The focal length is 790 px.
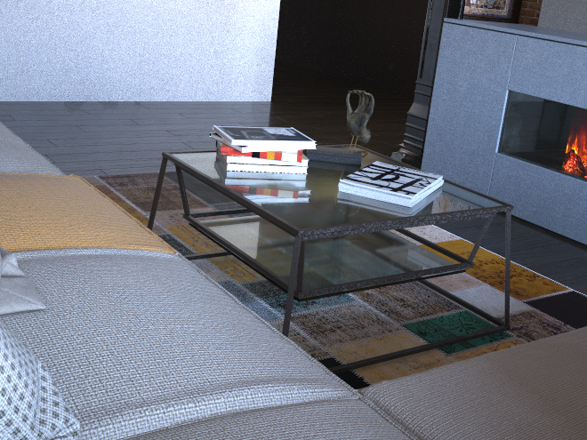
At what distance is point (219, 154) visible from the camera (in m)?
2.48

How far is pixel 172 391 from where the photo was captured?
1128 millimetres

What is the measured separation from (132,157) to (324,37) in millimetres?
4346

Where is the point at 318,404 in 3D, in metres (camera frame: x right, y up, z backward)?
(0.04, -0.28, -1.19)

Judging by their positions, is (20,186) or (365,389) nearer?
(365,389)

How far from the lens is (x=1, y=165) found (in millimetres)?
2294

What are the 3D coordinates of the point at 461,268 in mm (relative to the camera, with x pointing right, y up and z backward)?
(494, -144, -2304)

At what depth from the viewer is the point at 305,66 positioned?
8.20 m

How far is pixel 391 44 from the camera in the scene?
7.05 metres

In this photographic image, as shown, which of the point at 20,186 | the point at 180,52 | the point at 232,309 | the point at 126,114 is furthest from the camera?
the point at 180,52

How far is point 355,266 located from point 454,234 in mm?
1154

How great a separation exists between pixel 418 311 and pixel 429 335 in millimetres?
170

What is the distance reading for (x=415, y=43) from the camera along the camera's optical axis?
679 centimetres

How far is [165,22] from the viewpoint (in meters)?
5.36

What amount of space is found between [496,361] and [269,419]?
491 millimetres

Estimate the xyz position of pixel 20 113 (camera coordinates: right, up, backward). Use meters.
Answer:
(-1.59, 0.62, -4.68)

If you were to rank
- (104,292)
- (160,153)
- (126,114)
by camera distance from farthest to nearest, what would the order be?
(126,114) → (160,153) → (104,292)

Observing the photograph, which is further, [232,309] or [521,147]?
[521,147]

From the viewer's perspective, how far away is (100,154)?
13.0 feet

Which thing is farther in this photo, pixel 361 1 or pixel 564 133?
pixel 361 1

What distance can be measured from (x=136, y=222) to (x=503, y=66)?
7.37ft

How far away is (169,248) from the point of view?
1816mm

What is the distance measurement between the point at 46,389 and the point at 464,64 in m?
3.19
